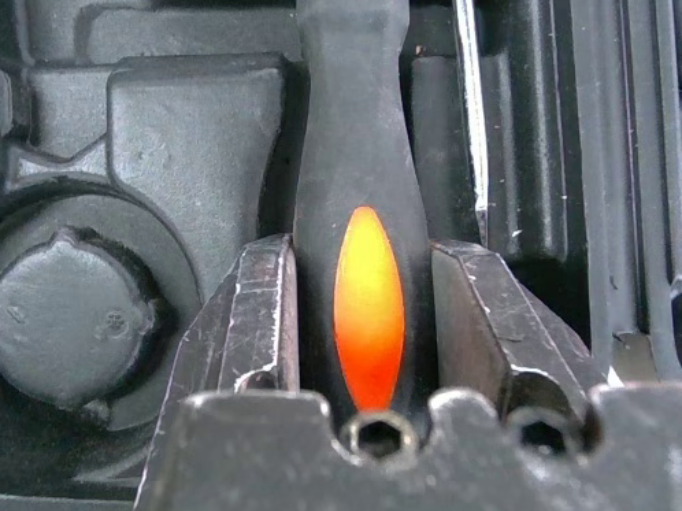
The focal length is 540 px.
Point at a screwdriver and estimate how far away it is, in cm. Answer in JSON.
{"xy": [349, 117], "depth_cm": 9.2}
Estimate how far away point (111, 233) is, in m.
0.109
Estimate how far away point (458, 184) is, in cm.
12.0
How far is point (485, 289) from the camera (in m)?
0.076
